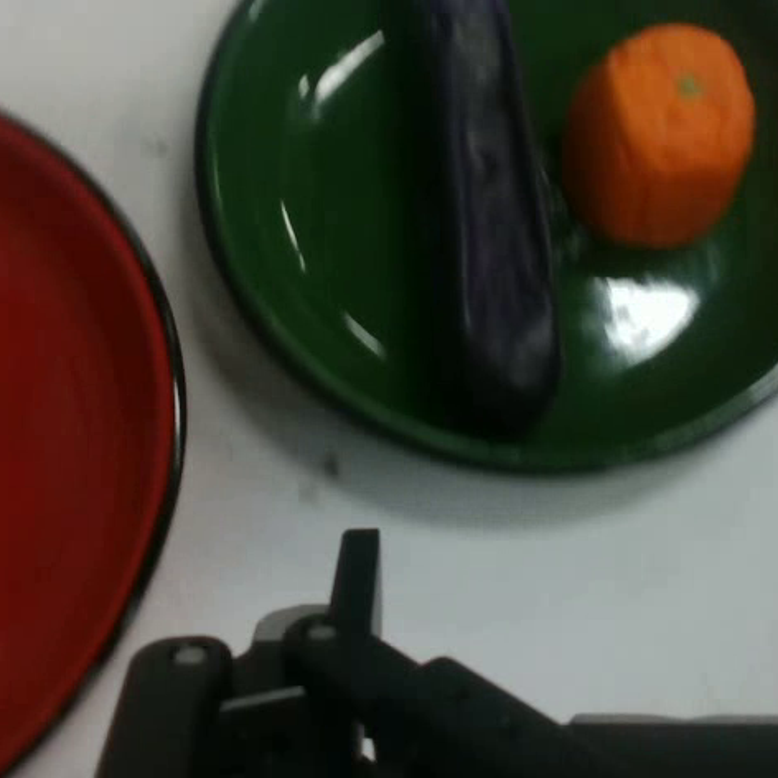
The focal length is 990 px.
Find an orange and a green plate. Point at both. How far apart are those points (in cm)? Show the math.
Orange: pixel (660, 134), depth ≈ 31.1 cm
Green plate: pixel (299, 234), depth ≈ 34.3 cm
Difference across the image ≈ 11.9 cm
Depth difference = 34.3 - 31.1 = 3.2 cm
Distance = sqrt(difference across the image^2 + depth difference^2) = sqrt(11.9^2 + 3.2^2) = 12.3 cm
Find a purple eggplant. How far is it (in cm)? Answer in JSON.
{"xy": [485, 218], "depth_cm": 31.3}
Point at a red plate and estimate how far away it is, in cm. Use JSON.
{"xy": [20, 450], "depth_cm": 32.2}
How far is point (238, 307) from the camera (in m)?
0.308
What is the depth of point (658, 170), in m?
0.314
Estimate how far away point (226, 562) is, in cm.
31.7
